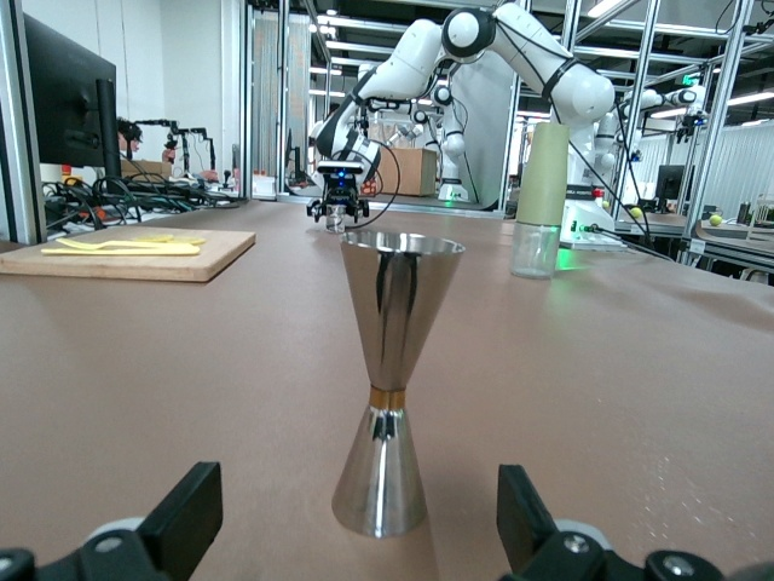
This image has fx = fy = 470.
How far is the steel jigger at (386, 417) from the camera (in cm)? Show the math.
Real span ≈ 12.3 cm
Edge pixels: (376, 538), (402, 233)
Apparent span = √((402 − 376)² + (538 − 233)²) = 306 px
Distance = focal length × real span ÷ apparent span = 470 × 12.3 ÷ 306 = 18.9 cm
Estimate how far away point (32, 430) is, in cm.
23.6
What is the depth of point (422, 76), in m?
1.085
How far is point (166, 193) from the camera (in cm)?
150.1
